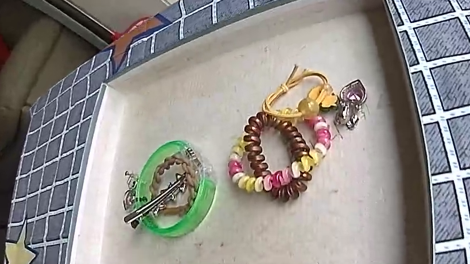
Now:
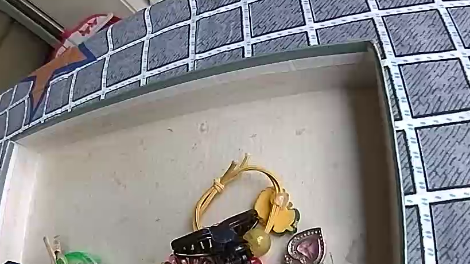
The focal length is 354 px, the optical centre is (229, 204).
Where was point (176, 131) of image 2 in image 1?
[246, 54]
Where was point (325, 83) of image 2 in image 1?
[350, 9]
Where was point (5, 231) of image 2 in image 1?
[98, 153]
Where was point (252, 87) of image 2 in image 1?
[299, 16]
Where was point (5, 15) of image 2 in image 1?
[56, 23]
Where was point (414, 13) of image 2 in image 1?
out of view
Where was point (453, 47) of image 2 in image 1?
out of view
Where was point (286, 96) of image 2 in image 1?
[323, 22]
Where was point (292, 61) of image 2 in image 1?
out of view
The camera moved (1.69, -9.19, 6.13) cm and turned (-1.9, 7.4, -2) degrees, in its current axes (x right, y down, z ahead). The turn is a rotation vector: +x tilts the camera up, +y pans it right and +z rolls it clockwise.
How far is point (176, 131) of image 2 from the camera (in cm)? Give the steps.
In image 1: (246, 54)
Lens distortion: too large to triangulate
Depth by eye ≈ 21.9 cm
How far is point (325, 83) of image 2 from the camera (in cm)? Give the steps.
In image 1: (350, 9)
Lens distortion: too large to triangulate
Depth by eye ≈ 17.5 cm
